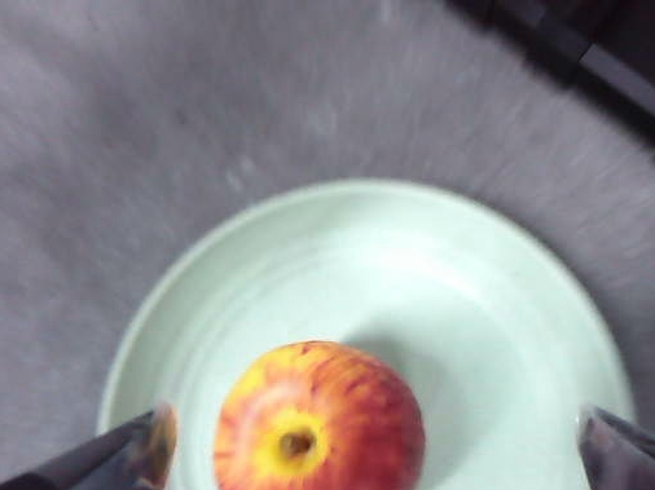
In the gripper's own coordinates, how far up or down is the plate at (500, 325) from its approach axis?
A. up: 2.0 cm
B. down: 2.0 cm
B
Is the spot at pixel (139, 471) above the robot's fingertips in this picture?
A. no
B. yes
A
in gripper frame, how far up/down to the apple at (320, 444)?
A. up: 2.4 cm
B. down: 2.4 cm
B
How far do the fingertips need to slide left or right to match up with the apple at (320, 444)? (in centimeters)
Left: 1.7 cm
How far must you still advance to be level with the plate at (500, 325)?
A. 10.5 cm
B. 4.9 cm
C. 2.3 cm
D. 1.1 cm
A
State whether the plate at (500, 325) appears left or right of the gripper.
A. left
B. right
B
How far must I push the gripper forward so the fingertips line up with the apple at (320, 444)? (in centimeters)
2.6 cm
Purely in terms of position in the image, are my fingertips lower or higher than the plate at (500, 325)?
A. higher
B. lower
B
